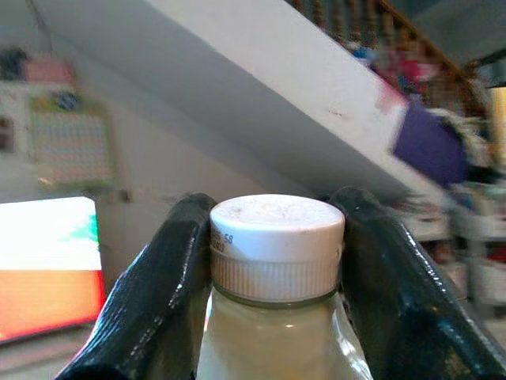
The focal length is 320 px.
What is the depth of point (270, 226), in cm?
7.1
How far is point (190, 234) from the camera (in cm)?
7.0
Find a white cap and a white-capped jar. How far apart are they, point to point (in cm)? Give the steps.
White cap: at (277, 243), depth ≈ 6.9 cm
White-capped jar: at (277, 326), depth ≈ 7.4 cm
Offset in the image plane ≈ 2.0 cm
Depth offset = 7.4 - 6.9 = 0.5 cm
Total distance = sqrt(offset in the image plane^2 + depth offset^2) = sqrt(2.0^2 + 0.5^2) = 2.1 cm
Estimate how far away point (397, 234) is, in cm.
6.8
